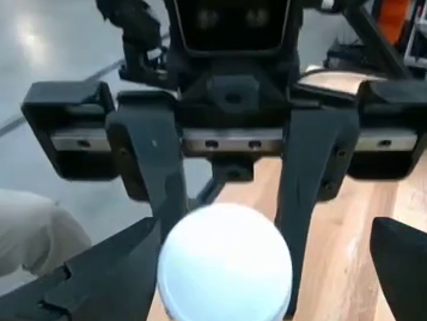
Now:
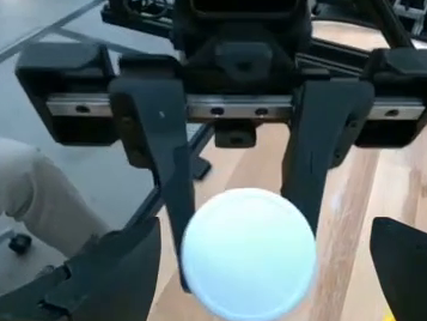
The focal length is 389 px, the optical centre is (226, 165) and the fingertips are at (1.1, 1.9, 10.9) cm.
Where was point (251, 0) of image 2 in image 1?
[240, 38]
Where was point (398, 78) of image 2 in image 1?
[388, 108]
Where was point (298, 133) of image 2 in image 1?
[286, 161]
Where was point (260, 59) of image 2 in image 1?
[247, 90]
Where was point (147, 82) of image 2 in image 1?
[142, 113]
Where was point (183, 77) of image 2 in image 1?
[176, 109]
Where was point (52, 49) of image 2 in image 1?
[55, 87]
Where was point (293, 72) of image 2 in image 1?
[284, 105]
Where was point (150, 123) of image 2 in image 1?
[143, 153]
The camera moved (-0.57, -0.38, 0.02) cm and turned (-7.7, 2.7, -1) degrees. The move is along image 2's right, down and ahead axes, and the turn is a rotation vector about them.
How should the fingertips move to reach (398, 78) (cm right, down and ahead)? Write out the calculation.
In image 1: (388, 108)
Lens distortion: too large to triangulate
Depth ≈ 16.0 cm
Right of the camera = (x - centre x) · depth / focal length = (398 - 226) · 16.0 / 389 = 7.1 cm
Down from the camera = (y - centre y) · depth / focal length = (78 - 165) · 16.0 / 389 = -3.6 cm
Offset = (right, down, depth) - fingertips = (7.1, -3.6, 16.0) - (1.1, 1.9, 10.9) = (6.0, -5.5, 5.1) cm
Would the fingertips close on that exact spot? no
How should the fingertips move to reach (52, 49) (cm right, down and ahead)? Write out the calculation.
In image 1: (55, 87)
Lens distortion: too large to triangulate
Depth ≈ 15.9 cm
Right of the camera = (x - centre x) · depth / focal length = (52 - 226) · 15.9 / 389 = -7.1 cm
Down from the camera = (y - centre y) · depth / focal length = (49 - 165) · 15.9 / 389 = -4.7 cm
Offset = (right, down, depth) - fingertips = (-7.1, -4.7, 15.9) - (1.1, 1.9, 10.9) = (-8.2, -6.6, 5.0) cm
Would the fingertips close on that exact spot? no
